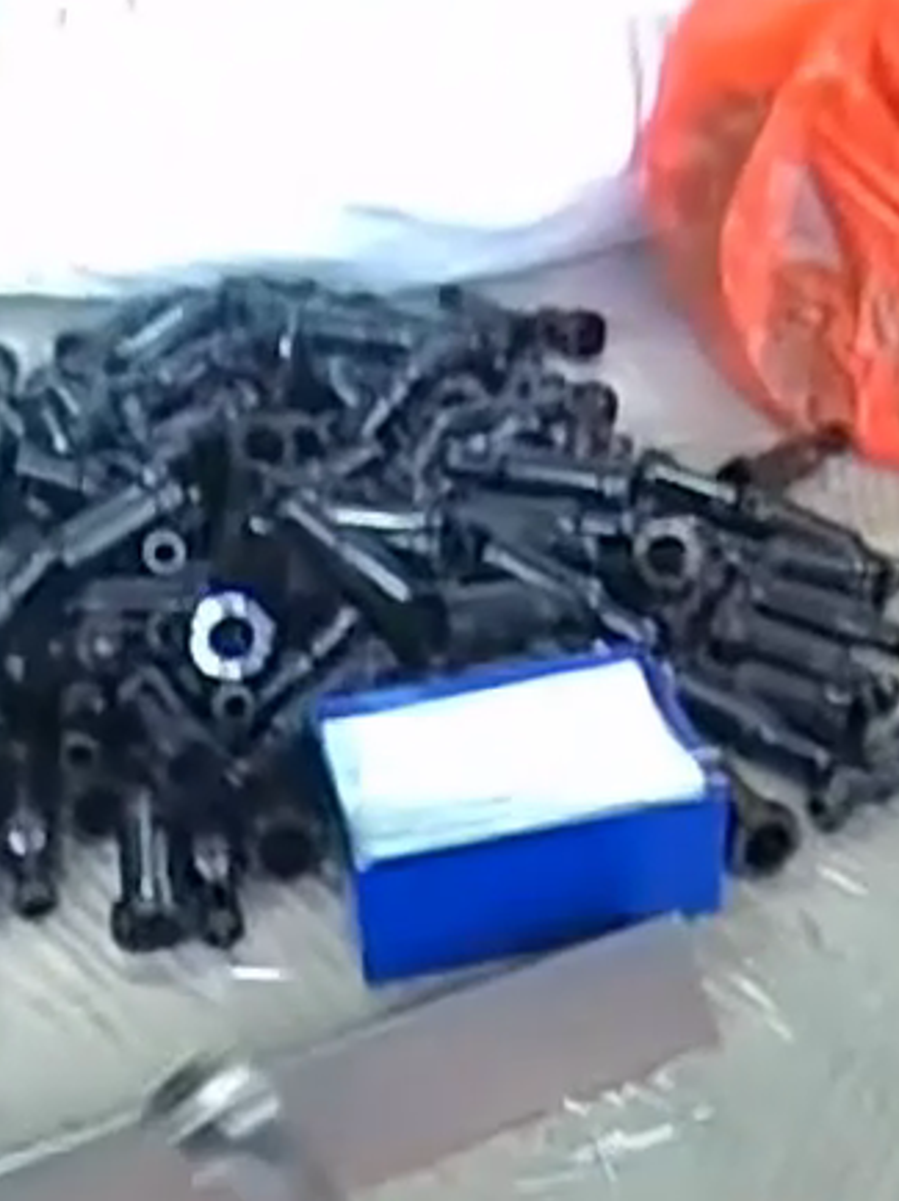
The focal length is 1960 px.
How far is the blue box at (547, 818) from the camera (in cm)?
57.5
